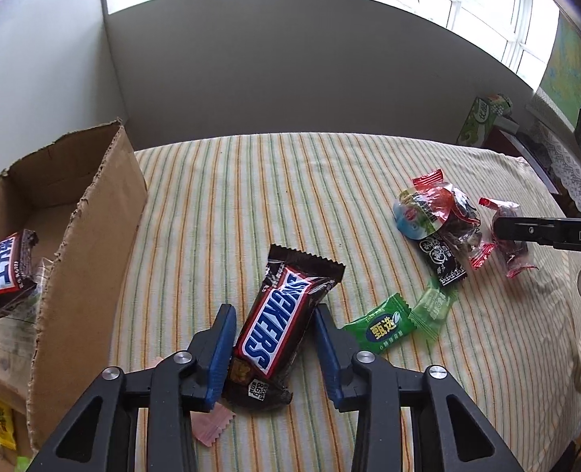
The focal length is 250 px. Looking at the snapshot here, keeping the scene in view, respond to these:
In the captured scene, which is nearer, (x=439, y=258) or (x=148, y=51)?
(x=439, y=258)

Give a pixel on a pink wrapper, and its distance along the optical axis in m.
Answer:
[212, 426], 0.084 m

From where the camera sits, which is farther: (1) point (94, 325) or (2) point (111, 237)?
(2) point (111, 237)

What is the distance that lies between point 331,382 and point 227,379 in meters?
0.047

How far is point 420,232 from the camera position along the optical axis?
15.1 cm

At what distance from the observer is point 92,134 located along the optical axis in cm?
12.0

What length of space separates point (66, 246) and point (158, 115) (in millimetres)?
614

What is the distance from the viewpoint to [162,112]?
20.55 inches

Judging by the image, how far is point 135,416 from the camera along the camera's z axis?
0.055 metres

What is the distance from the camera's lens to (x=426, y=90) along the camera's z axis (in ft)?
1.904

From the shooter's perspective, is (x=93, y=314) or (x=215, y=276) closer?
(x=93, y=314)

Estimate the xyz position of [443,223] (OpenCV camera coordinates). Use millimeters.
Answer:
(102, -9, 142)

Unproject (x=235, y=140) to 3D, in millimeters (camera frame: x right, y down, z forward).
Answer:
(-49, -87, 210)

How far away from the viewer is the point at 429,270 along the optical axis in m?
0.148

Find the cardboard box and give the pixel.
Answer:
(90,237)

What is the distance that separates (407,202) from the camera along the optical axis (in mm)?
162

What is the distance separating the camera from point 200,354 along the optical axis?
0.252ft

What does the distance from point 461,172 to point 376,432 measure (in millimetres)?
278

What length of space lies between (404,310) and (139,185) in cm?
19.0

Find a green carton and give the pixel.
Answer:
(483, 118)
